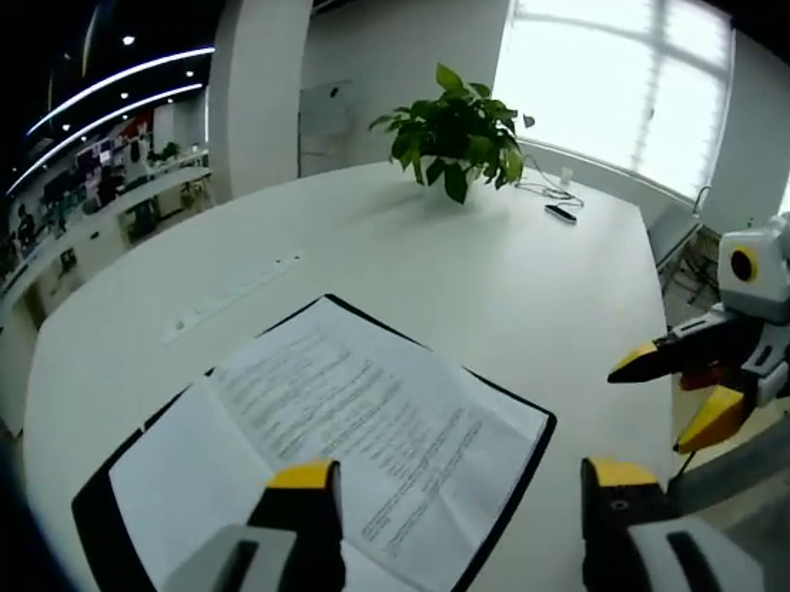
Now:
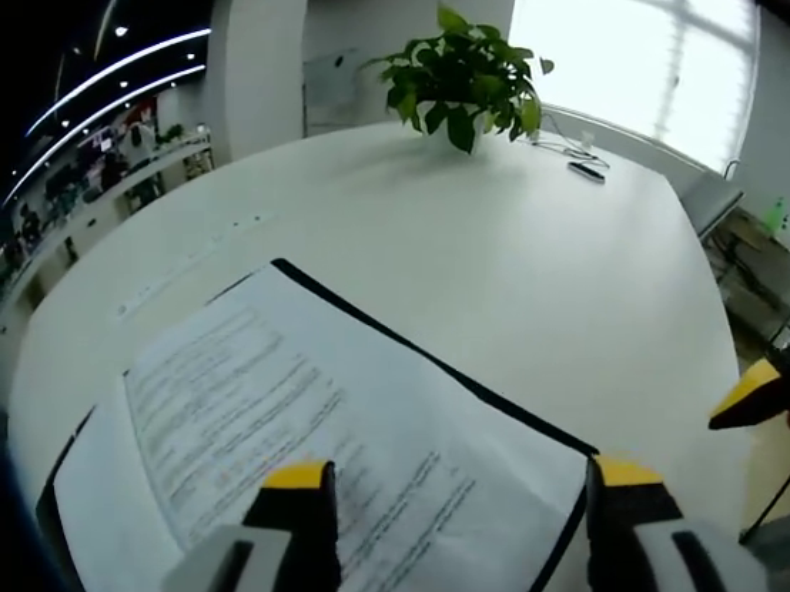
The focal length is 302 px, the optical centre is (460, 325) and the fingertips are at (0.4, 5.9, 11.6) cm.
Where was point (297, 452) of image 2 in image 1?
[375, 416]
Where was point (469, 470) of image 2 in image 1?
[480, 416]
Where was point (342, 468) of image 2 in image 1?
[406, 421]
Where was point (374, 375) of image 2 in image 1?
[418, 370]
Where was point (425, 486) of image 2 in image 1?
[456, 426]
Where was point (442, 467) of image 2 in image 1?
[465, 415]
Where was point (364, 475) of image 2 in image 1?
[420, 423]
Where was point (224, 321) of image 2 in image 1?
[300, 338]
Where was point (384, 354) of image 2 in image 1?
[423, 358]
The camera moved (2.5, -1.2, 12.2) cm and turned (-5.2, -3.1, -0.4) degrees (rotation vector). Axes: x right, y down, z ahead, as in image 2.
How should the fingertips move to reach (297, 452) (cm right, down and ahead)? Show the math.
Match in image 1: (375, 416)
Lens distortion: too large to triangulate
Depth ≈ 12.7 cm
Right of the camera ≈ -8.3 cm
Down from the camera ≈ 6.5 cm
Offset = (right, down, depth) - fingertips = (-8.3, 6.5, 12.7) - (0.4, 5.9, 11.6) = (-8.7, 0.6, 1.1) cm
Between the fingers? no
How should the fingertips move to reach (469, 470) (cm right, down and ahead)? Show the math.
Match in image 1: (480, 416)
Lens distortion: small
Without the rotation = (480, 416) rotated by (5.2, 3.1, 0.4) degrees = (495, 387)
Shift in y = 387 - 470 = -83 px
Pixels from centre = 387 - 325 = 62 px
Depth = (focal length × move down - pixels from centre × move ahead) / shift = (302 × (-1.2) - 62 × 12.2) / (-83) = (-362.4 - 756.4) / (-83) = -1118.8 / (-83) = 13.5 cm
Right of the camera ≈ 0.5 cm
Down from the camera ≈ 7.1 cm
Offset = (right, down, depth) - fingertips = (0.5, 7.1, 13.5) - (0.4, 5.9, 11.6) = (0.1, 1.2, 1.9) cm
Between the fingers? no
